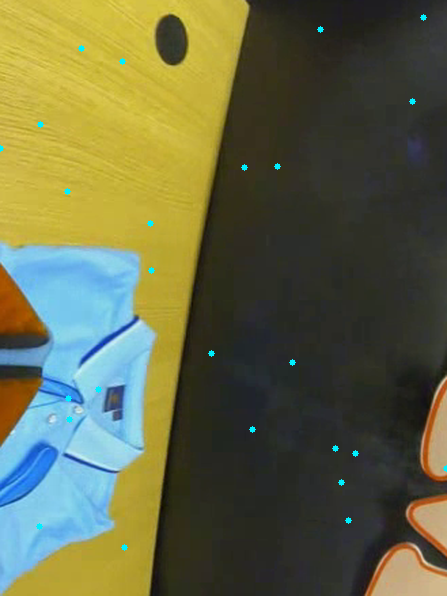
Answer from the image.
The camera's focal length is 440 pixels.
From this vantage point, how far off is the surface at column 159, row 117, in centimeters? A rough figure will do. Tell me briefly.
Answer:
I'd say 40 centimetres.
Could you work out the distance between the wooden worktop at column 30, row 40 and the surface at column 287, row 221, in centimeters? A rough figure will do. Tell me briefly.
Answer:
About 32 centimetres, straight-line.
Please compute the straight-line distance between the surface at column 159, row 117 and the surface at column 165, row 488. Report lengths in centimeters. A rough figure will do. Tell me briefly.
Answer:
The distance is about 44 centimetres.
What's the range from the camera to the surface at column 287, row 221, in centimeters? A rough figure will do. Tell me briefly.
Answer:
44 centimetres or so.
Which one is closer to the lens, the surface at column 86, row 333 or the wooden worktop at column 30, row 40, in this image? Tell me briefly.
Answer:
The wooden worktop at column 30, row 40, by the look of it.
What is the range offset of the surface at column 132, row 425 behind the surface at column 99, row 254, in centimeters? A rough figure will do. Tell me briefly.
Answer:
Around 8 centimetres deeper.
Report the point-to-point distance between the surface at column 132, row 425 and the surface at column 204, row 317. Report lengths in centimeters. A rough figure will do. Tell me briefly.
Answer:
I get 15 centimetres.
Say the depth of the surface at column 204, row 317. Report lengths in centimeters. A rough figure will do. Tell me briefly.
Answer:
Close to 49 centimetres.
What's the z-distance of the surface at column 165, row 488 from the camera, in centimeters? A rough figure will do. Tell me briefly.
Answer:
About 51 centimetres from the camera.
